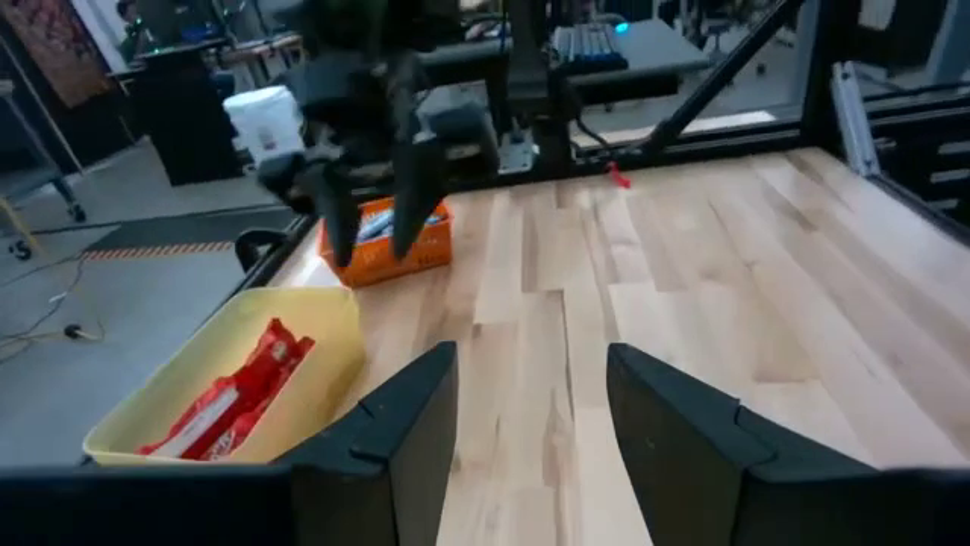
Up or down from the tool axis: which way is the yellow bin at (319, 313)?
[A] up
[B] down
B
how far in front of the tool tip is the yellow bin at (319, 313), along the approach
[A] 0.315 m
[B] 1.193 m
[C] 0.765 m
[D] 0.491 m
A
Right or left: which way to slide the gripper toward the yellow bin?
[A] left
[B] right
A
